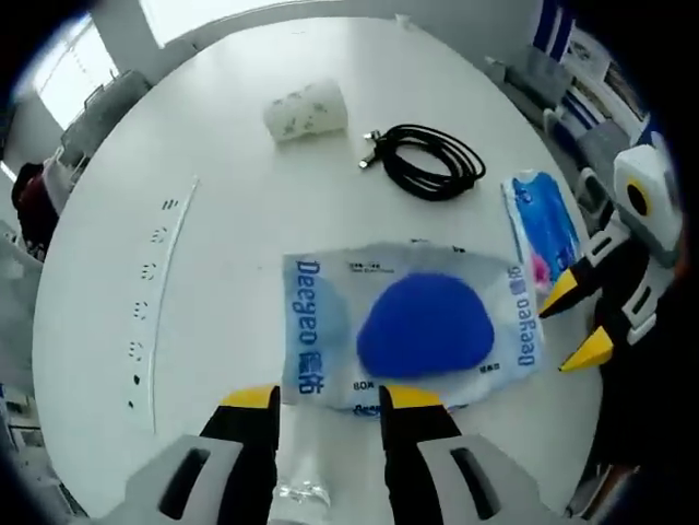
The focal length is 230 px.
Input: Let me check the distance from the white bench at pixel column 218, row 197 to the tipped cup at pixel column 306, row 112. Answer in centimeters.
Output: Roughly 13.0 cm.
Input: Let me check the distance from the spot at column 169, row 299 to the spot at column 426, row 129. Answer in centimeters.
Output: Roughly 35.1 cm.
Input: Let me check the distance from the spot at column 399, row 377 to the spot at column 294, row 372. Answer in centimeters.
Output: Roughly 7.1 cm.
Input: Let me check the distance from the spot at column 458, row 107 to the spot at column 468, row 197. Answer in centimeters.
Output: Roughly 20.7 cm.
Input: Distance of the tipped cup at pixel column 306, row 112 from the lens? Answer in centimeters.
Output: Roughly 19.0 cm.
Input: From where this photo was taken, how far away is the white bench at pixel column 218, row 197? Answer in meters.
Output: Roughly 0.218 m.
